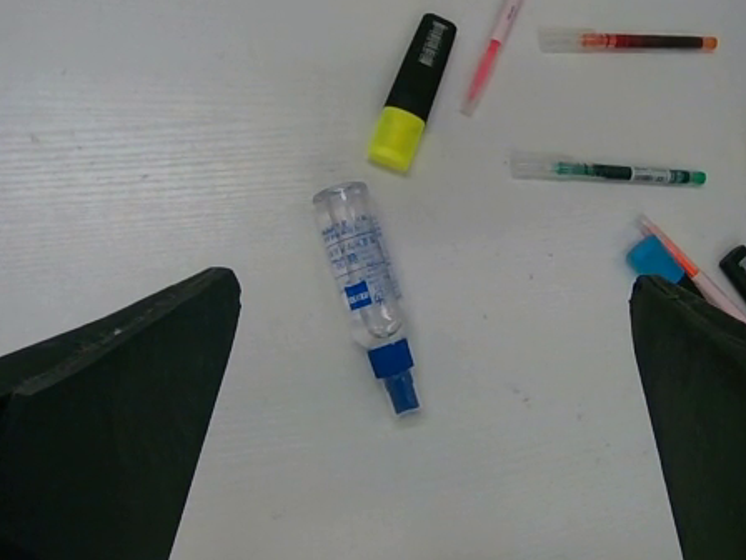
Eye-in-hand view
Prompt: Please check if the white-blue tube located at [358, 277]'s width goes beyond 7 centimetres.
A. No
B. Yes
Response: A

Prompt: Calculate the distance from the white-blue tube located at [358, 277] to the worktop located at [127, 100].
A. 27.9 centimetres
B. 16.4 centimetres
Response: B

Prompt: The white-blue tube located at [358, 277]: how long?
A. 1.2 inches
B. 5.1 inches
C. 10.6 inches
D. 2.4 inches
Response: B

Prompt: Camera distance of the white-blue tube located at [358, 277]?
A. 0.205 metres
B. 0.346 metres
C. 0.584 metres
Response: B

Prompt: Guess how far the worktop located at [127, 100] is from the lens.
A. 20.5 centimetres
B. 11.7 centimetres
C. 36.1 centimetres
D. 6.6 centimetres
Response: C

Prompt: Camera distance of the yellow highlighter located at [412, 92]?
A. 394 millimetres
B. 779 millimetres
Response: A

